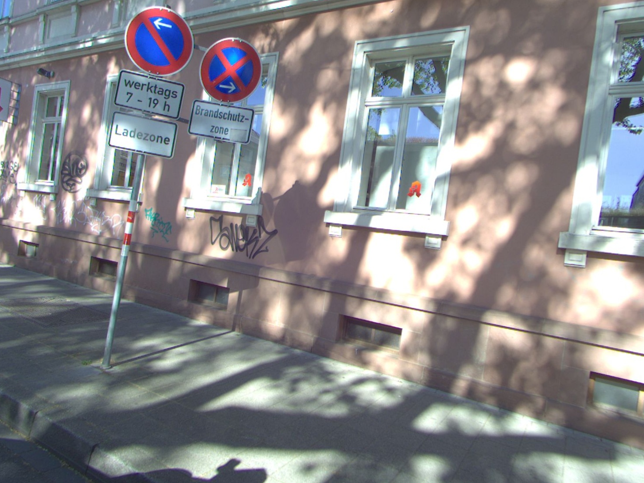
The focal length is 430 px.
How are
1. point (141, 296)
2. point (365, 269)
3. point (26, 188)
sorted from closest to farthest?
point (365, 269)
point (141, 296)
point (26, 188)

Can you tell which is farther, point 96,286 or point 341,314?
point 96,286

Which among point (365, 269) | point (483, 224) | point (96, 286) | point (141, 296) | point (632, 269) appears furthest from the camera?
point (96, 286)

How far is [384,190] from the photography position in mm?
5541

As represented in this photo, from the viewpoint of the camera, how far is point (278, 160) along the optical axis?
5.67m

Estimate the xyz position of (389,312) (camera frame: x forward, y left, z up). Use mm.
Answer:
(4646, -730, -737)

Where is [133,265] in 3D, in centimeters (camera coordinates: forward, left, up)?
(696, 303, -37)

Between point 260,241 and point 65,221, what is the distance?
15.4ft

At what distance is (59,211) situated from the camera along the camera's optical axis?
8.27 meters

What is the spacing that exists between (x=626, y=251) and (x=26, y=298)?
24.2 ft

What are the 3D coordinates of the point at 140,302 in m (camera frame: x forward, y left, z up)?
(6.73, 2.82, -0.91)

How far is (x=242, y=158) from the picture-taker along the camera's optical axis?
6423 millimetres

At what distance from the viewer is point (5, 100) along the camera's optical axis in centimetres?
925

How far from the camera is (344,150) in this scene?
16.9 feet

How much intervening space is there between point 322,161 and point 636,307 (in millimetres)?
3488

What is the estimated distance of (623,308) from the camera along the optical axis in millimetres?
3635

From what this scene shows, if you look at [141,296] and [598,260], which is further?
[141,296]

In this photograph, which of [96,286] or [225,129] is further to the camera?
[96,286]

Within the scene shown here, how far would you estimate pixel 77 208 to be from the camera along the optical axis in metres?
7.99

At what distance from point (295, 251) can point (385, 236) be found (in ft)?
4.04

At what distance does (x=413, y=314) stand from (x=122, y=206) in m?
5.30

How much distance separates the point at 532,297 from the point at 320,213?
8.18 ft

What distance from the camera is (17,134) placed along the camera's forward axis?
933 cm
